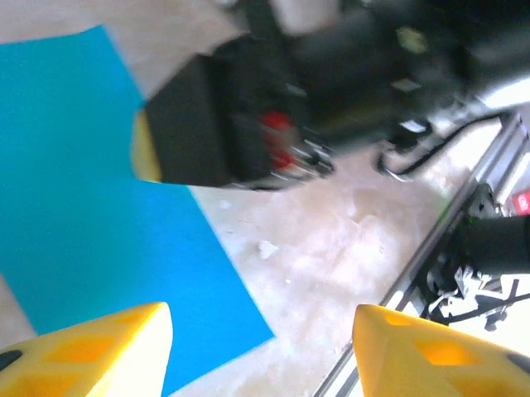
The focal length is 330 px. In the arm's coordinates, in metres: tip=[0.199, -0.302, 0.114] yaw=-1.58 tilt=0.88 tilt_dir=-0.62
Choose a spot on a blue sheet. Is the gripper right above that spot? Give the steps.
Blue sheet: pixel (92, 215)
Going straight down, the gripper lands at: (153, 299)
Error right in the image ≈ -0.034 m
Error up in the image ≈ 0.043 m
Image right, in the arm's axes = (cos(yaw), sin(yaw)) = (cos(-1.58), sin(-1.58)) = (-0.009, -1.000)
Image up, in the arm's axes = (-sin(yaw), cos(yaw)) = (1.000, -0.009)
Move = error right × image right + error up × image up = -0.034 × (-0.009, -1.000) + 0.043 × (1.000, -0.009) = (0.043, 0.034) m
Target = tip + move = (0.199, -0.302) + (0.043, 0.034) = (0.242, -0.268) m
Length of the move = √(0.043² + 0.034²) = 0.055 m
Lined up (within 0.02 m)? 0.055 ≥ 0.02, so no
